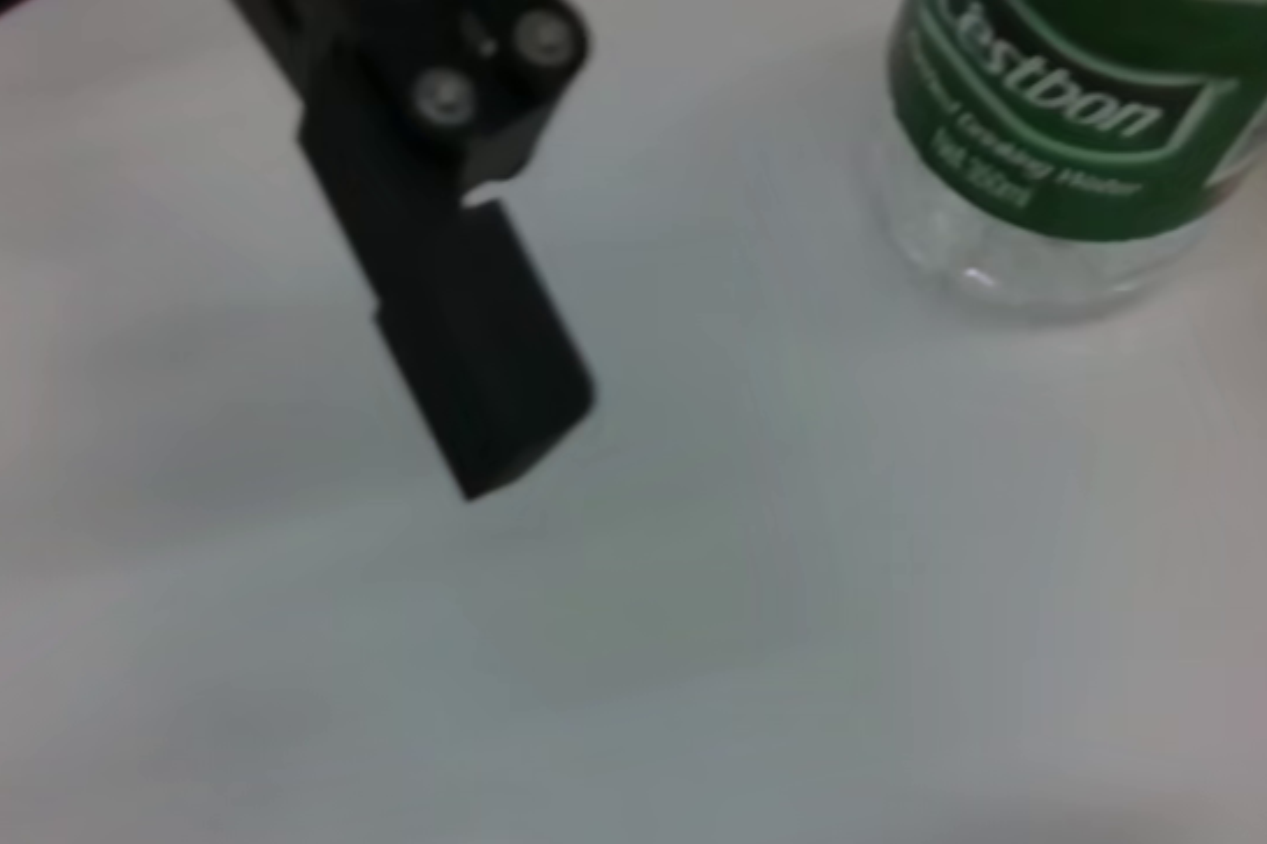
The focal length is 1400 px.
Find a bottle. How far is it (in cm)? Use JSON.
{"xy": [1096, 122], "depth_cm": 18.7}
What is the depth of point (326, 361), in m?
0.235
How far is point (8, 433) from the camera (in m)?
0.230
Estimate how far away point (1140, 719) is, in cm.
21.8
